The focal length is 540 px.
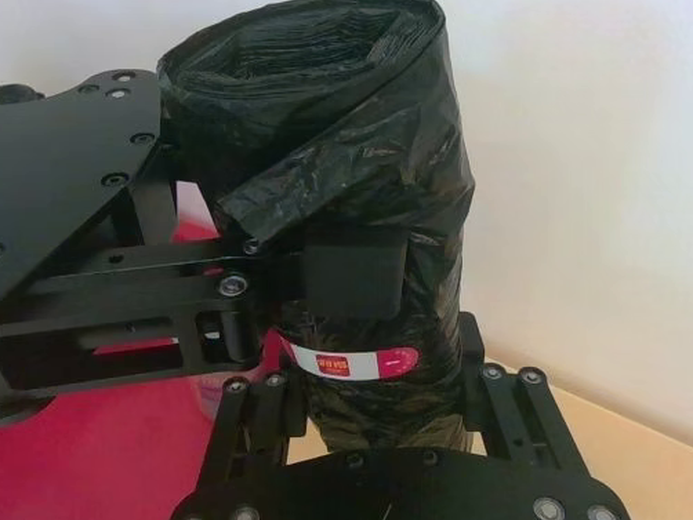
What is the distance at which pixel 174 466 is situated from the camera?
34.1 centimetres

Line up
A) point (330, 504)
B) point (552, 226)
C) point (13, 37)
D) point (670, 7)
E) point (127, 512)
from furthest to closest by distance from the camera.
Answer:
point (13, 37), point (127, 512), point (552, 226), point (670, 7), point (330, 504)

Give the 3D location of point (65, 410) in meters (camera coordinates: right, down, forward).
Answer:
(-0.185, 0.099, 0.364)

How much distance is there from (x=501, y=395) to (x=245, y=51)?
10.8cm

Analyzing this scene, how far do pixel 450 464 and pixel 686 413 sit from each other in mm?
232

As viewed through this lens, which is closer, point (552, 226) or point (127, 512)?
point (552, 226)

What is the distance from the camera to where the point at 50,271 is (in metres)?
0.099

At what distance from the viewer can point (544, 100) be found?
21.5 cm

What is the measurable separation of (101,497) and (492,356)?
249mm

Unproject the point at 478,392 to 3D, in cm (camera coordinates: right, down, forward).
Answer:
(3.6, 3.6, 14.9)

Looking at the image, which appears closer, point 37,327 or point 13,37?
point 37,327

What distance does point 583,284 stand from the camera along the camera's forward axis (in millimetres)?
264

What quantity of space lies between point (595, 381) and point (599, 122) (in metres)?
0.159

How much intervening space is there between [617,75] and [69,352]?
0.195 metres

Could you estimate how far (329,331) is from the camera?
122mm

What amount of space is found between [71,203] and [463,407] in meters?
0.109

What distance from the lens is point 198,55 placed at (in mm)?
115

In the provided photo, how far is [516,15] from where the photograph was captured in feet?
0.655

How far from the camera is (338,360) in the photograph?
0.426 ft

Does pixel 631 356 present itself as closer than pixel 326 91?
No

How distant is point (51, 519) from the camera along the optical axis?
0.322m

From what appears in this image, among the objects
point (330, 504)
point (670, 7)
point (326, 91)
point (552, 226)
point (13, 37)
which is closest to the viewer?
point (326, 91)

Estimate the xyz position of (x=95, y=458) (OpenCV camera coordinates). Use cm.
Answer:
(-15.6, 12.3, 34.5)
